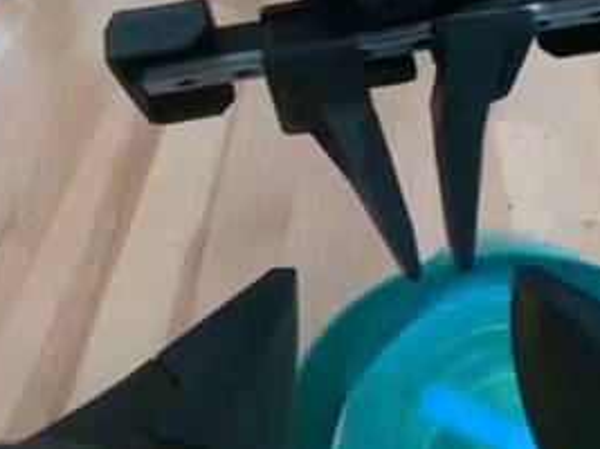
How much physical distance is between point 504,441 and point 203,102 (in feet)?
0.630

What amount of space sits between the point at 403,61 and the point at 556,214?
26.3 cm

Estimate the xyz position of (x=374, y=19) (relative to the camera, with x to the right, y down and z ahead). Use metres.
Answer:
(0.024, -0.066, 0.228)

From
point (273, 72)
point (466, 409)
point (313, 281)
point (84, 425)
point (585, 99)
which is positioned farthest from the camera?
point (585, 99)

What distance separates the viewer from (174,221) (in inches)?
17.64

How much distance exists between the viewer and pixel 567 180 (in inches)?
19.36

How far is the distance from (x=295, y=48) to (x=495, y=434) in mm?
194

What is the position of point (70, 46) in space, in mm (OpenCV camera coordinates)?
(-179, -140, 567)

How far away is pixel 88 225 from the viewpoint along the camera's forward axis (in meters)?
0.442

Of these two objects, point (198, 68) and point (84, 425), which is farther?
point (198, 68)

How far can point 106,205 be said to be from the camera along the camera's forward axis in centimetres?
45.4

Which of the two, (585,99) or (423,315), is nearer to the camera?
(423,315)

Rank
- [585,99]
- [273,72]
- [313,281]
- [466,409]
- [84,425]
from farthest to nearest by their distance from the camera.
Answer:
[585,99] > [313,281] > [466,409] > [273,72] > [84,425]

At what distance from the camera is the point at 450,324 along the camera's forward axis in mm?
333

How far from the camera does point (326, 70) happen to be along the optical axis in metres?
0.225

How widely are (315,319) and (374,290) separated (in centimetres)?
6.2

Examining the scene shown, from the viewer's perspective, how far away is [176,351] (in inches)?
3.06

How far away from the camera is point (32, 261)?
421 mm

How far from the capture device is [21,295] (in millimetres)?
405

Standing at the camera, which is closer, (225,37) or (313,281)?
(225,37)

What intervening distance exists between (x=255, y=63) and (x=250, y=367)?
180 millimetres

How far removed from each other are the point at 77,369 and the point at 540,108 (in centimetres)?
37.7

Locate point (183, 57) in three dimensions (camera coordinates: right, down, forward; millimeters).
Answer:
(-37, -53, 229)
